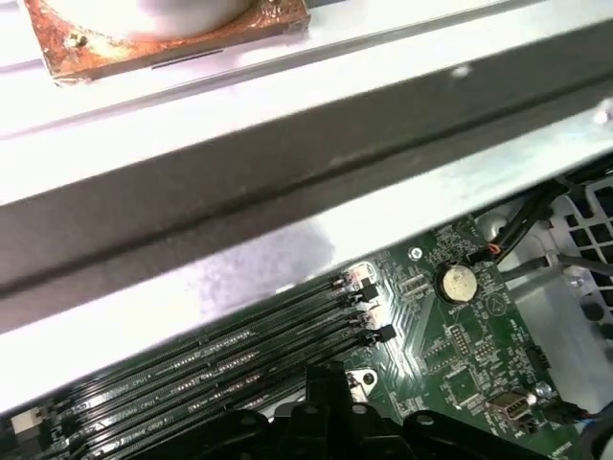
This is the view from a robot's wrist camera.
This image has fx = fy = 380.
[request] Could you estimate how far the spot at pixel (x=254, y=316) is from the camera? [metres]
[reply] about 0.182 metres
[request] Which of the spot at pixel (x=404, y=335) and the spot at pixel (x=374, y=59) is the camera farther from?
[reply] the spot at pixel (x=374, y=59)
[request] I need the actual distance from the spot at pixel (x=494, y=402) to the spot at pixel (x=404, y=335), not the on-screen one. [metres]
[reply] about 0.058 metres
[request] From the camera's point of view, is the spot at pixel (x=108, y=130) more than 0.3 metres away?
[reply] no
